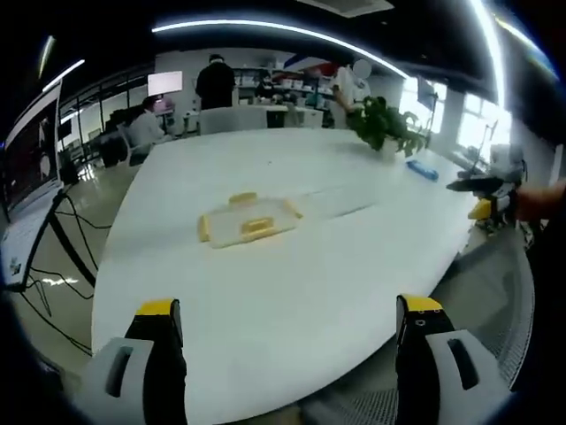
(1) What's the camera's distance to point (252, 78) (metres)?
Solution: 4.05 m
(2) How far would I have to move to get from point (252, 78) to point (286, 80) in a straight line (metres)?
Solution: 0.97 m
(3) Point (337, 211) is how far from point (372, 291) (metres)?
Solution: 0.21 m
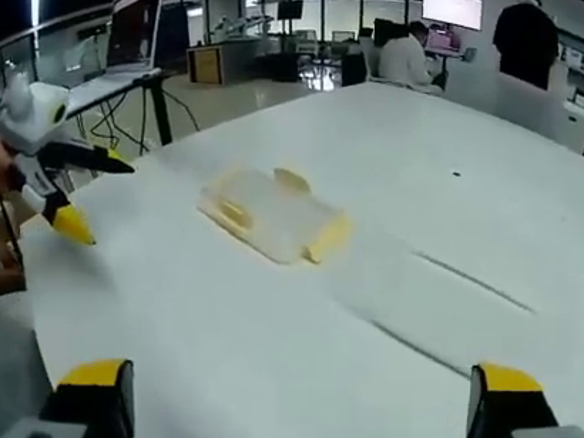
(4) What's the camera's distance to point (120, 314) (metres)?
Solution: 0.24 m
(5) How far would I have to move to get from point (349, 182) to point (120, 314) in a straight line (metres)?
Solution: 0.34 m
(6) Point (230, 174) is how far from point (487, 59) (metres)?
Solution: 4.55 m
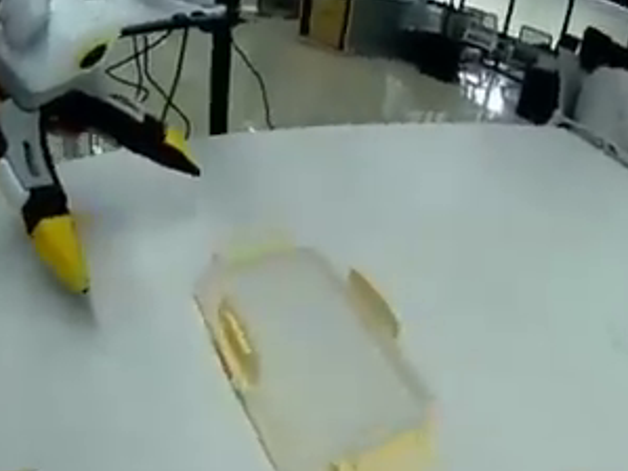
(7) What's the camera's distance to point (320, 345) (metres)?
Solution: 0.28 m
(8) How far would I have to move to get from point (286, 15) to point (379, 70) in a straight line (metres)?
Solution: 2.27 m
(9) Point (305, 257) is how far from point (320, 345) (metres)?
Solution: 0.09 m
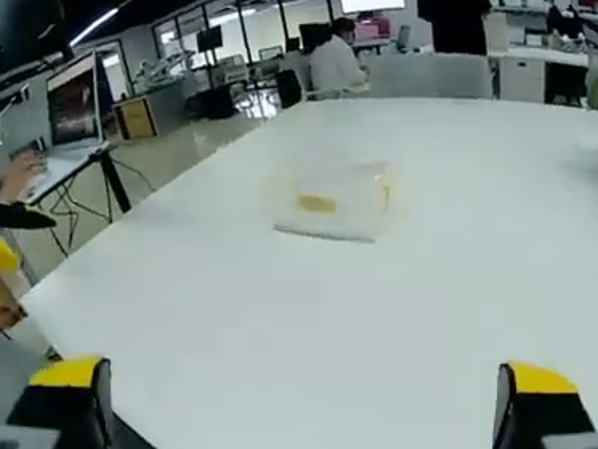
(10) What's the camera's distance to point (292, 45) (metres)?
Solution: 4.74 m
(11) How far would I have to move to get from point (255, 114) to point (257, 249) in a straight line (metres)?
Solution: 4.40 m
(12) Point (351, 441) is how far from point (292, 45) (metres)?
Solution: 5.40 m
